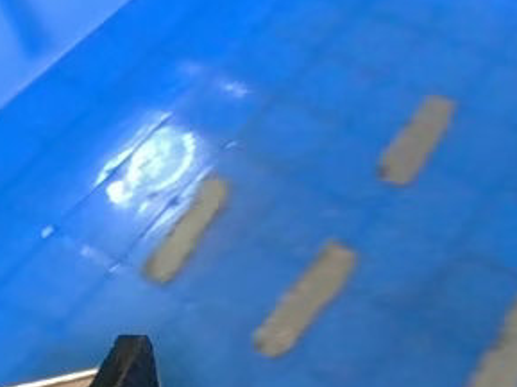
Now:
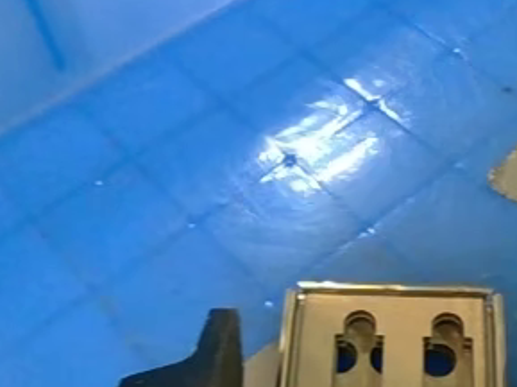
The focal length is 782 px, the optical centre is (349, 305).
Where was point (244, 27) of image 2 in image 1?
out of view
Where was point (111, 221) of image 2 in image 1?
out of view
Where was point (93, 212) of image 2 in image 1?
out of view
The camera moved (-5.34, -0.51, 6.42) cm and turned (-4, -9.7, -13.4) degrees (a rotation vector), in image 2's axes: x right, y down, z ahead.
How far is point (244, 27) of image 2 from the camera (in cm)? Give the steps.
In image 1: out of view, so can't triangulate
Estimated depth ~ 24.5 cm
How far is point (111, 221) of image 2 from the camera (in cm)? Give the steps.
In image 1: out of view, so can't triangulate
Estimated depth ~ 20.8 cm
